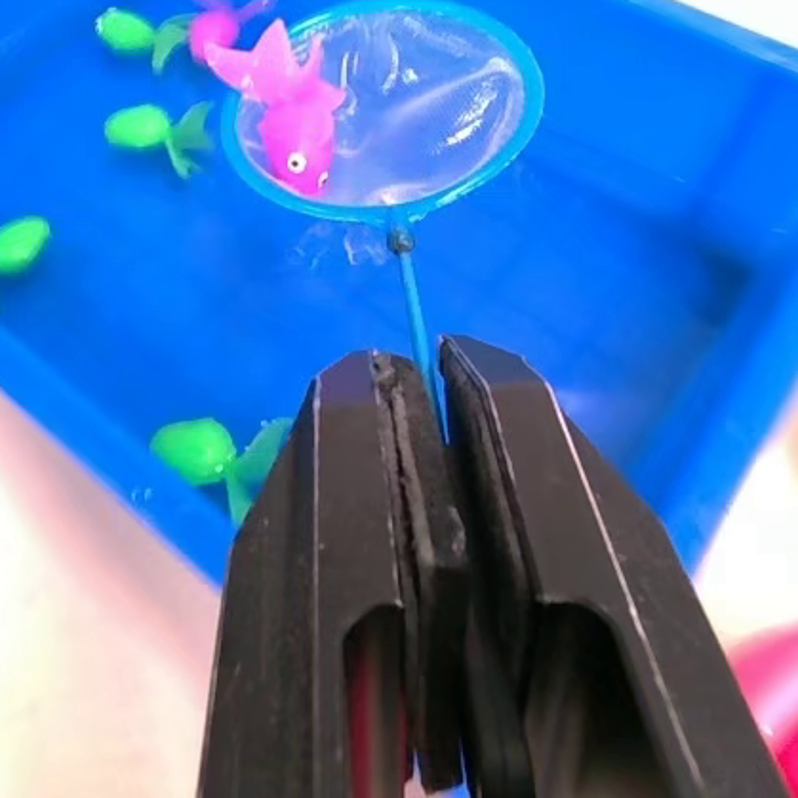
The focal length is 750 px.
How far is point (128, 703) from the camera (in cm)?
20.4
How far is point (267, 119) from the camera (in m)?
0.18
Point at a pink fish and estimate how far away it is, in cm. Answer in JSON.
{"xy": [269, 75], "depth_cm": 18.3}
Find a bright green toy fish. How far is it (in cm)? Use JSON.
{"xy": [145, 126], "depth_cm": 27.5}
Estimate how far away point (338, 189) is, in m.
0.18
